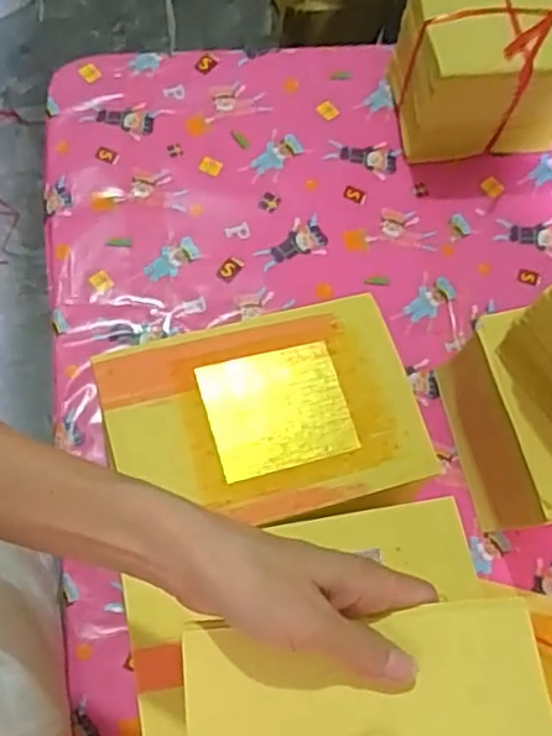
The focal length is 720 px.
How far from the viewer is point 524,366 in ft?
1.907

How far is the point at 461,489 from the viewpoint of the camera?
68.3 cm

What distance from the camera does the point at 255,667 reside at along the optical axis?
0.326 meters

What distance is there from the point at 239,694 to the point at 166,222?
0.511m

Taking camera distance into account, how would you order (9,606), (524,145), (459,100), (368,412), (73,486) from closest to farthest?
1. (73,486)
2. (9,606)
3. (368,412)
4. (459,100)
5. (524,145)

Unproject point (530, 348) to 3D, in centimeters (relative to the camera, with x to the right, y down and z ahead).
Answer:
(19.0, -1.3, 57.2)

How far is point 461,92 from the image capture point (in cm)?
69.1

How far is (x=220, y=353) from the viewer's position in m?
0.561

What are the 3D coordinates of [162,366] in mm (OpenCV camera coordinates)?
(-88, 0, 549)

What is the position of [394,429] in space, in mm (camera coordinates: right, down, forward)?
(87, 48, 554)

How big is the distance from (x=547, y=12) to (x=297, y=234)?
0.286 meters

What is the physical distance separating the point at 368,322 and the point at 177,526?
1.044 ft

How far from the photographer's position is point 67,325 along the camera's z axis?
673mm

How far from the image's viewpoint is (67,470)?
0.319 meters

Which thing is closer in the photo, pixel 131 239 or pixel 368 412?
pixel 368 412

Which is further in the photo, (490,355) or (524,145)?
(524,145)

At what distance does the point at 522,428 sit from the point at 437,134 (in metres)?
0.319

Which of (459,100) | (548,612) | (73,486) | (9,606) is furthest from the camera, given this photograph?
(459,100)

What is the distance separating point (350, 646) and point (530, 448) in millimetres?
328

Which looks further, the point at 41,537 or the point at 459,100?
the point at 459,100

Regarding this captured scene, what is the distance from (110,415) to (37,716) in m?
0.214

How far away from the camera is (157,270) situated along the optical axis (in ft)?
2.329

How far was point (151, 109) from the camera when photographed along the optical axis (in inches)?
30.23
